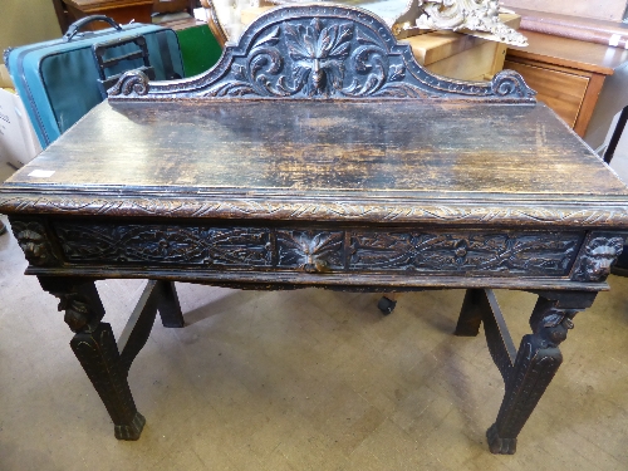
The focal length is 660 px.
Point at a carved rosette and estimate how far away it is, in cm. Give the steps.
Location: (310, 250)
Edge pixels: (278, 246), (343, 253)
Apparent size = √((343 − 278)² + (253 − 246)²) = 65 px
Real size ≈ 12.4 cm
Distance from the camera = focal length × real size ÷ apparent size = 660 × 12.4 ÷ 65 = 125.9 cm
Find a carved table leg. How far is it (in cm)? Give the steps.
Location: (97, 351)
Edge pixels: (63, 278), (136, 438)
Apparent size = √((136 − 63)² + (438 − 278)²) = 176 px
Real size ≈ 38.2 cm
Distance from the camera = focal length × real size ÷ apparent size = 660 × 38.2 ÷ 176 = 143.3 cm
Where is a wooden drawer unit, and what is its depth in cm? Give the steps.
Location: (554, 87)
Edge pixels: (506, 60), (580, 104)
Apparent size = √((580 − 506)² + (104 − 60)²) = 86 px
Real size ≈ 25.4 cm
Distance from the camera = focal length × real size ÷ apparent size = 660 × 25.4 ÷ 86 = 194.9 cm
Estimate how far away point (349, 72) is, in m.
1.49
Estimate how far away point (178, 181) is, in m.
1.21
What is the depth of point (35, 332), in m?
1.95
